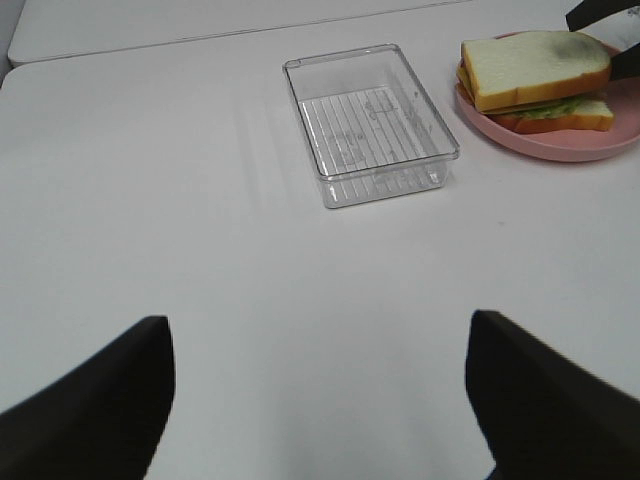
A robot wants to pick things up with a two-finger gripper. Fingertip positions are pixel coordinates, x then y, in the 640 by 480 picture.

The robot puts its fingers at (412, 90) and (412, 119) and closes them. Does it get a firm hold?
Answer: No

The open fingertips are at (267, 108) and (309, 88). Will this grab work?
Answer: No

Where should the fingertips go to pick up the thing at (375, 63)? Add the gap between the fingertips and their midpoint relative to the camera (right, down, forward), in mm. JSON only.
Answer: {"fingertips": [[391, 114], [438, 102]], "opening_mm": 56, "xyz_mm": [104, -118, 532]}

